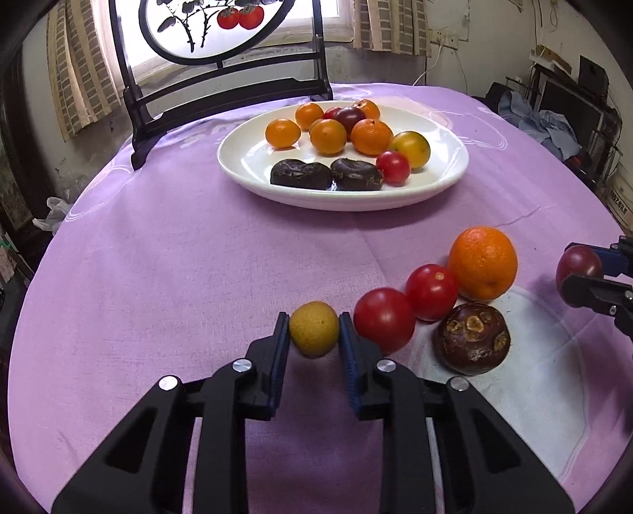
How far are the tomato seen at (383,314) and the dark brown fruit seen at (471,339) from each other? 1.9 inches.
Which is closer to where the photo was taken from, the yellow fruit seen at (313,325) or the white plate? The yellow fruit.
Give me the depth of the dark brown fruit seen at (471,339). 3.8 inches.
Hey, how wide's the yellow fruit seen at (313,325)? 0.9 inches.
